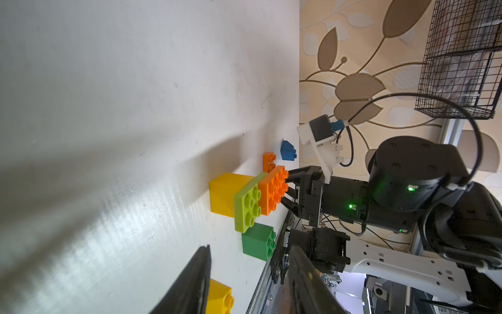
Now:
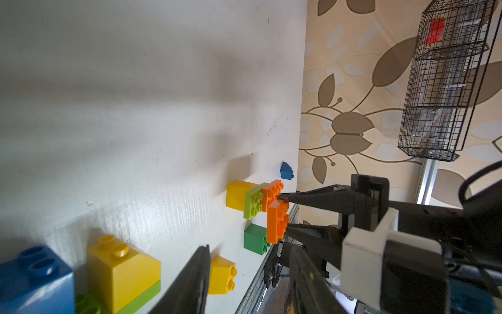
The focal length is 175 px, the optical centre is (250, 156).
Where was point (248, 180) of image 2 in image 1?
[240, 171]
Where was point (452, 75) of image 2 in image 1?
[487, 9]
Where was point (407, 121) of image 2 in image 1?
[430, 76]
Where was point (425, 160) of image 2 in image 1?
[447, 121]
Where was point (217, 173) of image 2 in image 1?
[192, 168]
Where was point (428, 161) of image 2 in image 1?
[451, 122]
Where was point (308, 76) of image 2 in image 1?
[305, 35]
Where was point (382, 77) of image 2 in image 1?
[395, 25]
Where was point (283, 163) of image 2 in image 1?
[283, 142]
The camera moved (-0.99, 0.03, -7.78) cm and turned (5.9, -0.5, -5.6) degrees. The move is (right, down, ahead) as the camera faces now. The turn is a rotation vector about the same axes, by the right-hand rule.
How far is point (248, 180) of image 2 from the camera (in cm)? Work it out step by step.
In image 1: (240, 171)
Lens distortion: small
With the camera's turn undone = (240, 171) rotated by (-5.9, 0.5, 5.6) degrees = (239, 188)
Disparity in x = 239 - 248 = -9 px, too small to triangulate
Depth ≈ 31.3 cm
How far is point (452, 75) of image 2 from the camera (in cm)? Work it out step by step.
In image 1: (487, 9)
Lens distortion: small, but non-square pixels can throw off triangulation
Depth ≈ 45.9 cm
